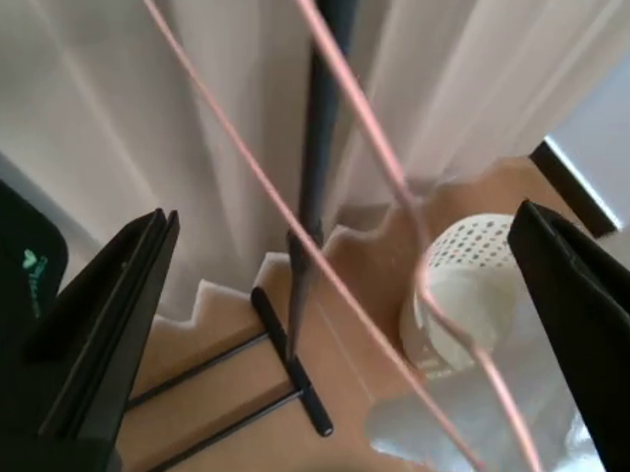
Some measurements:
- Let me know the depth of the point at (517, 172).
- 149.5 centimetres.
- Which has the lower depth value, the point at (618, 164) or the point at (340, 38)?
- The point at (340, 38).
- Tell me how far into the scene the point at (212, 112) sits, measured from the camera.
- 56.1 centimetres.
- Give me the range from the camera to the point at (365, 182).
- 107.9 centimetres.
- Please report the distance between the lens and the point at (596, 102).
- 124.7 centimetres.
- How far apart are the point at (365, 182) and the point at (596, 102) in real space, point to point?
- 70.4 centimetres.
- How far away does the point at (52, 83) sit from the point where this was shot?
- 42.2 centimetres.
- Find the real distance, not the image one, between the point at (517, 172) and the point at (52, 83).
- 140.0 centimetres.
